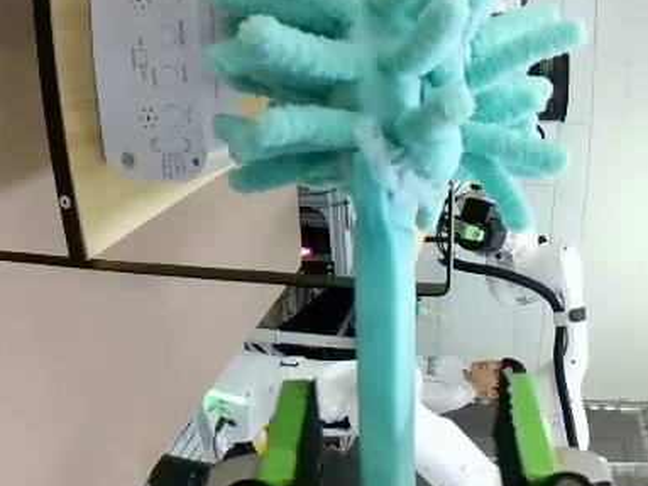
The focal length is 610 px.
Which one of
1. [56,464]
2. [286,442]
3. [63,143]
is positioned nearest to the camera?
[286,442]

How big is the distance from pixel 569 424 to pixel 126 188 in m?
0.91

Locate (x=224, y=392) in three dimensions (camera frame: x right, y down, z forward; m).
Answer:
(-0.185, 0.273, 1.097)

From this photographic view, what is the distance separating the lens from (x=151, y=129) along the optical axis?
321 millimetres

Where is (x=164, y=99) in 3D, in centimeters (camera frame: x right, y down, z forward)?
(-8.5, -7.6, 31.2)

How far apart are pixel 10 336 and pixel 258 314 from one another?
560 millimetres

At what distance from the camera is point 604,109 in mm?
3214

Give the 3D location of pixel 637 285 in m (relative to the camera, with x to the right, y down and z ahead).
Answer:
(1.983, 0.270, 3.541)

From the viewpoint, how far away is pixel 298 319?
9.055ft

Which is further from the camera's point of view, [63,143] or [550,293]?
[550,293]

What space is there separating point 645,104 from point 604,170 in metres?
0.47

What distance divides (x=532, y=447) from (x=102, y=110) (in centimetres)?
29.5

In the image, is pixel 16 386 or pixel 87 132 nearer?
pixel 87 132

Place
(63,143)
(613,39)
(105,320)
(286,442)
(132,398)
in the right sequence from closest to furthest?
(286,442) → (63,143) → (105,320) → (132,398) → (613,39)

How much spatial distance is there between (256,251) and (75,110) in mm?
694

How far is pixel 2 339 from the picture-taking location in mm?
460

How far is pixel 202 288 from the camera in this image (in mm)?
817

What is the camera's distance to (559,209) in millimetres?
3519

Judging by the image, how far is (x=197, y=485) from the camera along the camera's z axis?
0.94 m

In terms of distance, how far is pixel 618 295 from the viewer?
3608 mm

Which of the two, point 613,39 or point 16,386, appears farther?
point 613,39

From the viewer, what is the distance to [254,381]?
3.596 ft

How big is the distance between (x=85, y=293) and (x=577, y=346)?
83.4 cm
